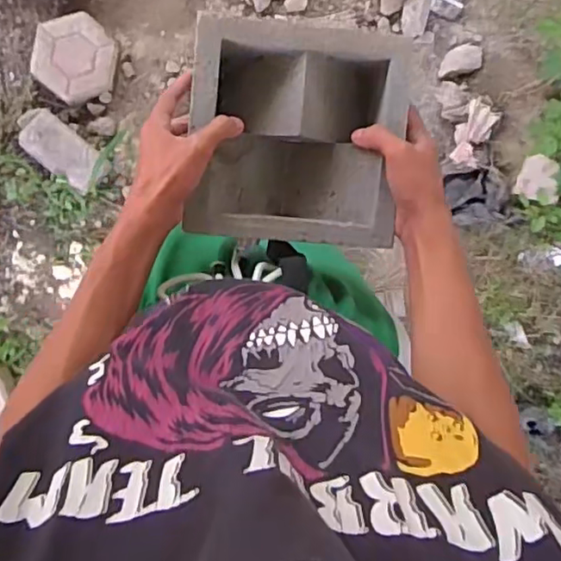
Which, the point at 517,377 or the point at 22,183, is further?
the point at 517,377

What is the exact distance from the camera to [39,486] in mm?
264

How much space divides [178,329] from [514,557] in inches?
9.08

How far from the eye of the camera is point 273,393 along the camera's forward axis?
1.162 ft

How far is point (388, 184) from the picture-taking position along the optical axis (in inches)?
21.42

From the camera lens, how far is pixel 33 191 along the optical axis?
54.71 inches

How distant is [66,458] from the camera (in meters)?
0.28

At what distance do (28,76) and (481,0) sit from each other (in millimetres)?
1130

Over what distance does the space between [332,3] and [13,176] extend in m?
0.91

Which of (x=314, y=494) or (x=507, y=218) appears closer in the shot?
(x=314, y=494)

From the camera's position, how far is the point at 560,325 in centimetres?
154.1

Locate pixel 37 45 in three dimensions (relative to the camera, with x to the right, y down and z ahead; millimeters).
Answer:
(-584, -566, 1369)

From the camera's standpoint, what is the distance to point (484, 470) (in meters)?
0.30

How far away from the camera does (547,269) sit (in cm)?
151.1

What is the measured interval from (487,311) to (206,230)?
116.0cm

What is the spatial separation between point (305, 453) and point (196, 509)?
3.28 inches

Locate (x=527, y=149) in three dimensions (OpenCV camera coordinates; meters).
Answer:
(0.585, -0.313, 1.420)

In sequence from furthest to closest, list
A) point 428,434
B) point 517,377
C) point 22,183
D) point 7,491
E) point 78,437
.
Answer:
1. point 517,377
2. point 22,183
3. point 428,434
4. point 78,437
5. point 7,491

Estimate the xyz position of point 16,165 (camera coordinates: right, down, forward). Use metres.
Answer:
(-0.636, -0.277, 1.391)

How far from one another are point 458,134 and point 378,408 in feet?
4.06

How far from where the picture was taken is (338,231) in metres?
0.56

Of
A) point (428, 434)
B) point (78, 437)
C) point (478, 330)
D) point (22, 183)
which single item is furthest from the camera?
point (22, 183)
